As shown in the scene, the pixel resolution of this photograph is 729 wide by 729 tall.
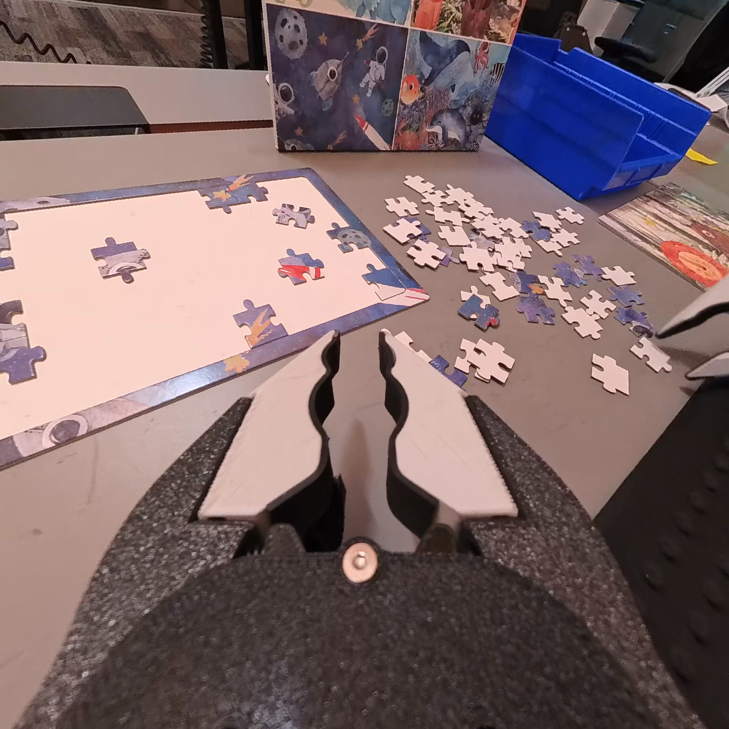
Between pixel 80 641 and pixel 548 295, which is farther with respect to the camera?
pixel 548 295

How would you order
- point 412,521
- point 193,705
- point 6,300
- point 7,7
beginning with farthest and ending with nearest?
point 7,7 > point 6,300 > point 412,521 > point 193,705

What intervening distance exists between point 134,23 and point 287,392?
11.899ft

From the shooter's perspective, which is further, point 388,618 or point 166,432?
point 166,432

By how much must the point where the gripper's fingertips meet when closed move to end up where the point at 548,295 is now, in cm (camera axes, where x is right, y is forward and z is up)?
(17.8, 14.3, 5.3)

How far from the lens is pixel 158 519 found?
62 millimetres

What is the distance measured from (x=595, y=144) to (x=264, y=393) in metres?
0.517

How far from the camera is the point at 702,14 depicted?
12.805 feet

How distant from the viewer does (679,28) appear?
388.3cm

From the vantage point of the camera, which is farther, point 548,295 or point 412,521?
point 548,295

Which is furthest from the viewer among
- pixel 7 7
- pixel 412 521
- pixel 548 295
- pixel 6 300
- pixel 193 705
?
pixel 7 7

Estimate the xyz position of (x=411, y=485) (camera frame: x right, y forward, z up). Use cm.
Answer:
(1.1, 6.9, -2.7)

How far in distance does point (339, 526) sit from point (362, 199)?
310mm

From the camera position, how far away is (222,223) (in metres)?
0.265

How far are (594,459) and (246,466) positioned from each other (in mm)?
230

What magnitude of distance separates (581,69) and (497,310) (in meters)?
0.578

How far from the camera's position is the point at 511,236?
345 mm

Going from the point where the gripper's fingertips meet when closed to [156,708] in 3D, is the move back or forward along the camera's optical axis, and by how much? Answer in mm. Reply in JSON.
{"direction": "back", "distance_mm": 115}

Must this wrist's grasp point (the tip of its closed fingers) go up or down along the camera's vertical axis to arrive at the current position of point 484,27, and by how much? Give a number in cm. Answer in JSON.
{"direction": "up", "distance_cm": 37.3}

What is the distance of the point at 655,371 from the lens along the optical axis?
265mm

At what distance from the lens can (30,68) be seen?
0.342 metres

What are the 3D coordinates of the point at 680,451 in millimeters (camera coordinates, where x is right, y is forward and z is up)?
(214, 207, -59)

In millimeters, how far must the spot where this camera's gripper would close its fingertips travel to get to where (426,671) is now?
125

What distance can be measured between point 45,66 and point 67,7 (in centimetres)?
323.5

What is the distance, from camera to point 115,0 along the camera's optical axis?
2.301 metres

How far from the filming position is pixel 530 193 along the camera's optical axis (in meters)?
0.413

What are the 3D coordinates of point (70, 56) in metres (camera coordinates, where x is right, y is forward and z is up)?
(-1.671, 1.736, 1.748)
